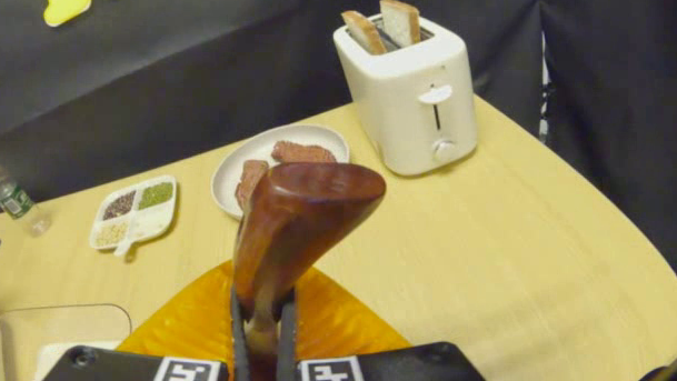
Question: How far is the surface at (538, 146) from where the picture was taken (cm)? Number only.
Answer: 40.0

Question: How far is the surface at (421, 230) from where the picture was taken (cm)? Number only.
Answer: 36.8

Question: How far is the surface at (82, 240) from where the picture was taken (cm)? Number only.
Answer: 46.9

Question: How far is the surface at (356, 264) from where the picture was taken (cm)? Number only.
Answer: 35.7

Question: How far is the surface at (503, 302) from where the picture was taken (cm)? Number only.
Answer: 27.7

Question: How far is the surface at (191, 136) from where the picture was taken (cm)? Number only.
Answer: 67.8

